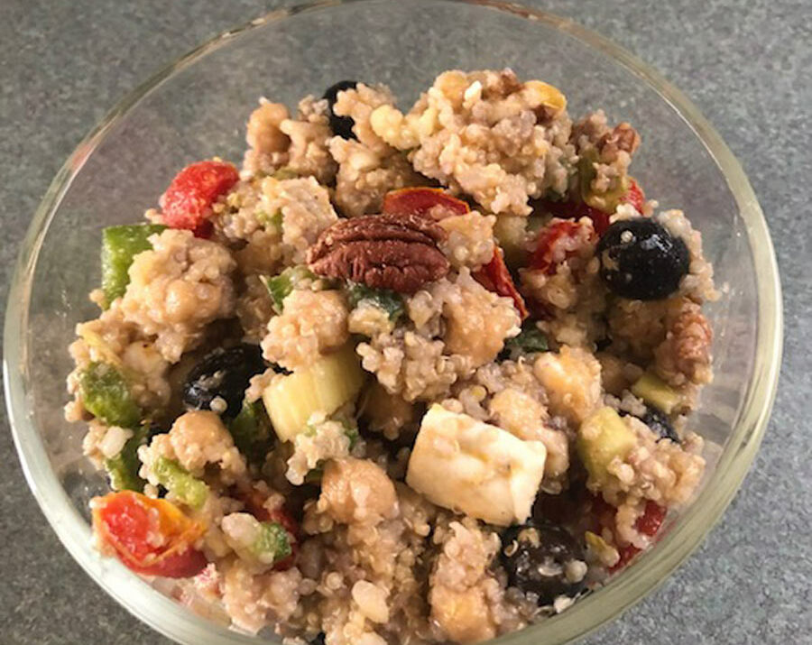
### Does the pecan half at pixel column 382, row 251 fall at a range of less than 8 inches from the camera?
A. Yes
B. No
B

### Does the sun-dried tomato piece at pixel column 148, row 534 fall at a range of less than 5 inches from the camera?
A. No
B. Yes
A

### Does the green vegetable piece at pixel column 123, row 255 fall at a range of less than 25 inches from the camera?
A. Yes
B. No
A

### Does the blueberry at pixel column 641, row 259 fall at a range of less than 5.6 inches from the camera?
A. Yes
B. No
B

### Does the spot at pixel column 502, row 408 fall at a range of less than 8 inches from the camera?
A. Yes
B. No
B

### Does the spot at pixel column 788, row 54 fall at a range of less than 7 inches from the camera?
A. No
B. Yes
A

